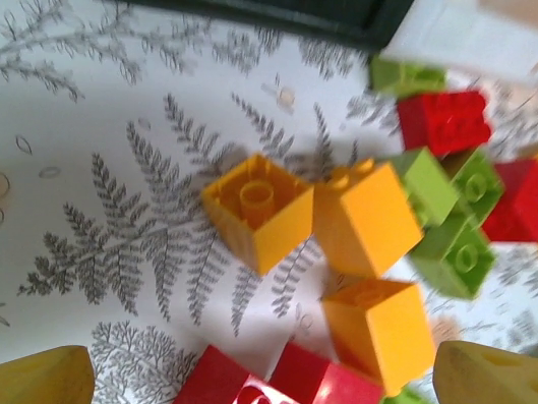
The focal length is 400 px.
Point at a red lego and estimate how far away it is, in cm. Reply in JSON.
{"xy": [447, 123], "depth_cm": 20.3}
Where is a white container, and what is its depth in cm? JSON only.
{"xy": [499, 24], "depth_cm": 18.8}
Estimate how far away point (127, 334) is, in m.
0.149
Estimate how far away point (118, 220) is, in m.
0.149
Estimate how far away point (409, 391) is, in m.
0.204
